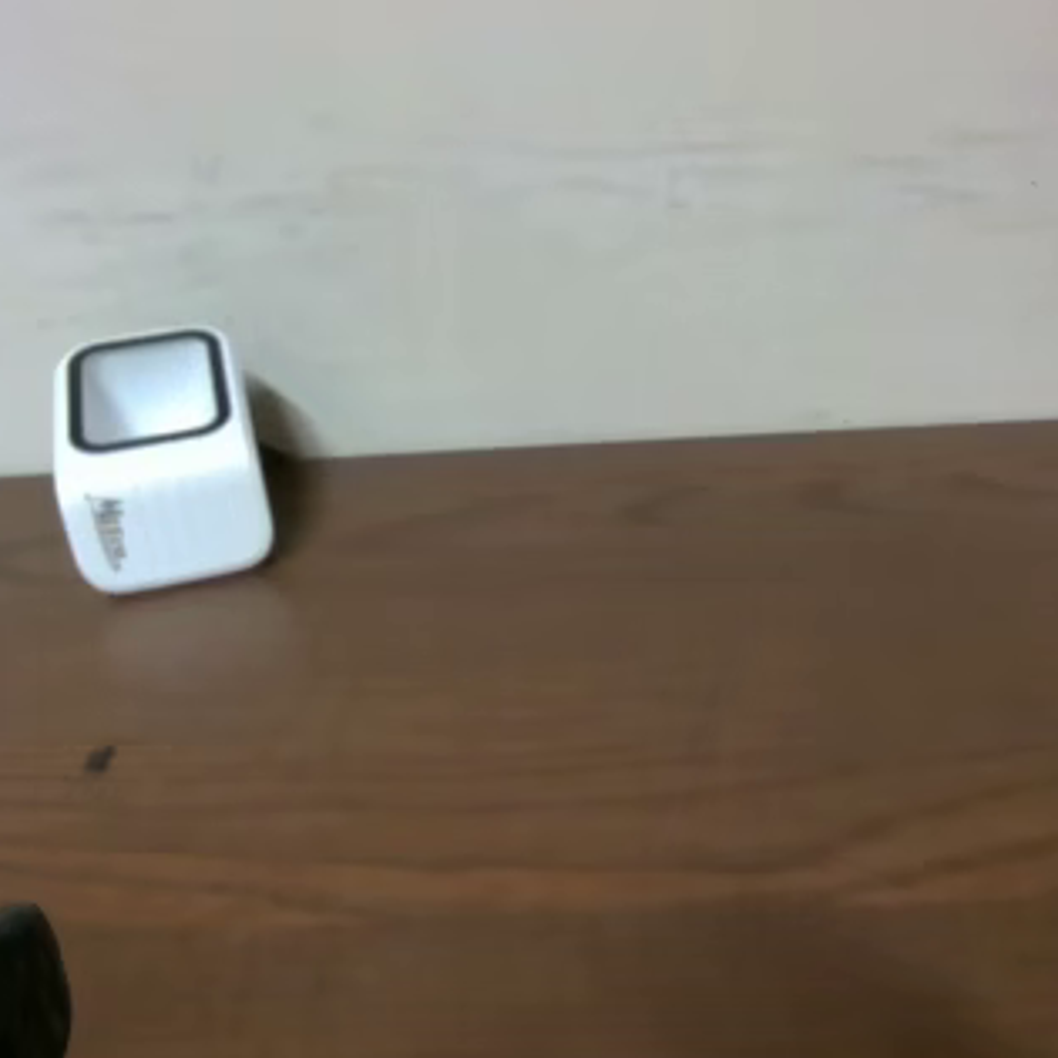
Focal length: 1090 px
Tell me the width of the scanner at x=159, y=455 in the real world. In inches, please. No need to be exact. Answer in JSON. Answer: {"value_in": 3}
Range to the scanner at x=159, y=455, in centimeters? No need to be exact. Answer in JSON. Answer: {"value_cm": 47}
